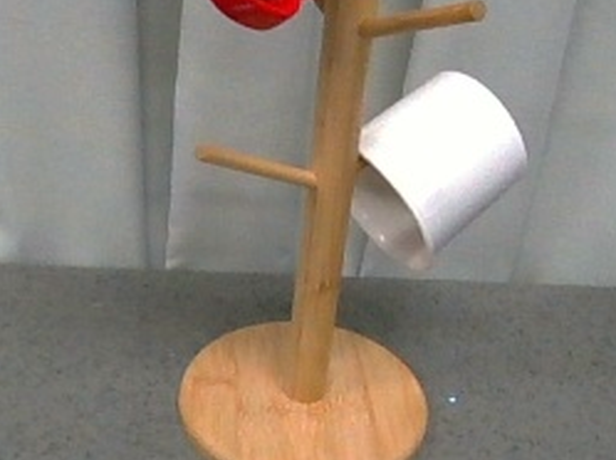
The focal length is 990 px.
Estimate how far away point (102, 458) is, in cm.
49.2
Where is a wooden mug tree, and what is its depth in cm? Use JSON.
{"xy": [298, 406], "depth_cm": 51.6}
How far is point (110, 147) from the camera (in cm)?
58.5
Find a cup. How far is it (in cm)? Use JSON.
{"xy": [441, 154], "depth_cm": 44.0}
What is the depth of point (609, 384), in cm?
56.8
